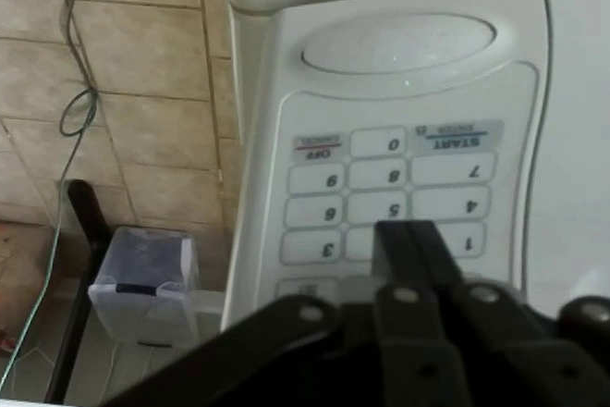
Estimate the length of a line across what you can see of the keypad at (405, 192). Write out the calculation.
True size ≈ 5.9 cm
Opposite edges: (287, 198), (488, 188)
Size in the image = √((488 - 287)² + (198 - 188)²) = 201 px
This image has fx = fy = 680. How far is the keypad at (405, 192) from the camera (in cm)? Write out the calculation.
Distance = focal length × true size / size in the image = 680 × 5.9 / 201 = 20.0 cm
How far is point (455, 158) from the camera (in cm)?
20.1
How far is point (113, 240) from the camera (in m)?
2.38
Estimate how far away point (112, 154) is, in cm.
203.9
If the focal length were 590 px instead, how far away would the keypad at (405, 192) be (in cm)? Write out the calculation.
Distance = focal length × true size / size in the image = 590 × 5.9 / 201 = 17.3 cm
